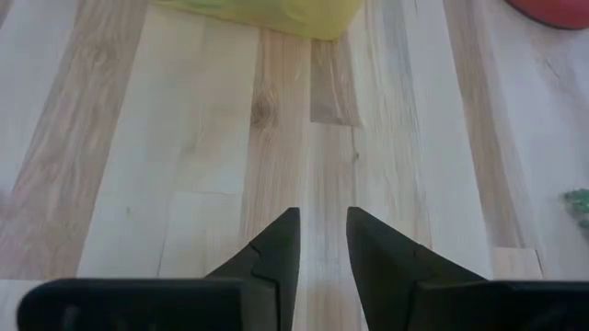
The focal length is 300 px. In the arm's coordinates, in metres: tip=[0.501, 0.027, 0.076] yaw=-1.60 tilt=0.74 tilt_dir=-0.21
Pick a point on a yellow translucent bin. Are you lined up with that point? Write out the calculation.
Yellow translucent bin: pixel (314, 18)
Where the gripper would land if it went straight down: (289, 245)
Gap right in the picture ≈ 0.016 m
Gap up in the picture ≈ 0.176 m
Picture right, in the arm's axes = (cos(yaw), sin(yaw)) = (cos(-1.60), sin(-1.60)) = (-0.029, -1.000)
Picture up, in the arm's axes = (-sin(yaw), cos(yaw)) = (1.000, -0.029)
Move = gap right × picture right + gap up × picture up = 0.016 × (-0.029, -1.000) + 0.176 × (1.000, -0.029) = (0.176, -0.021) m
New position = tip + move = (0.501, 0.027) + (0.176, -0.021) = (0.677, 0.006) m
Length of the move = √(0.176² + (-0.021)²) = 0.177 m
Lined up (within 0.02 m)? 0.177 ≥ 0.02, so no
